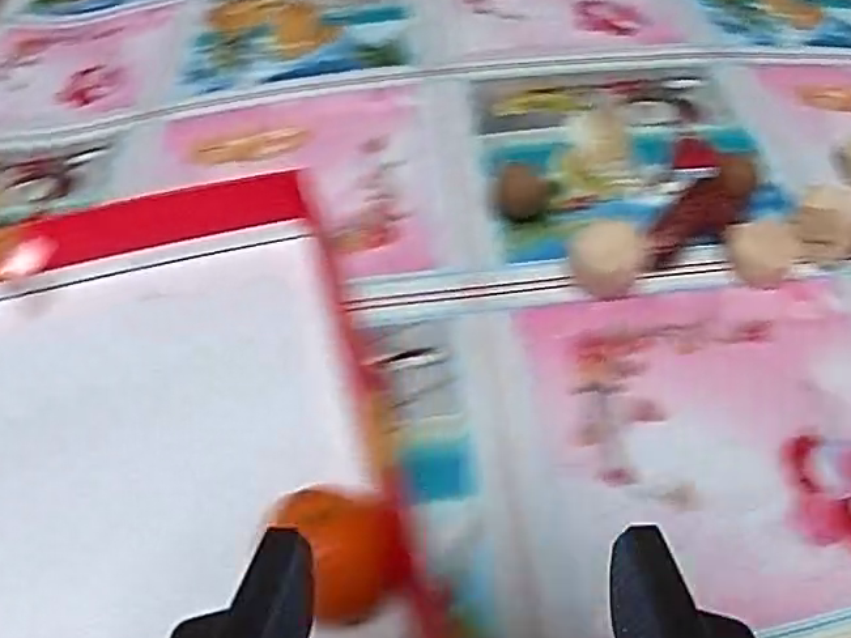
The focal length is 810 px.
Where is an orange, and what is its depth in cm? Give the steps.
Location: (345, 527)
Endpoints: (316, 487), (374, 610)
Size in the image = √((374 - 316)² + (610 - 487)²) = 136 px
Actual size ≈ 3.2 cm
Distance = focal length · actual size / size in the image = 810 · 3.2 / 136 = 19.1 cm
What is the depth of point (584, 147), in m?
0.33
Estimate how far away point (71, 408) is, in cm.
24.1
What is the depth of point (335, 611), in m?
0.18
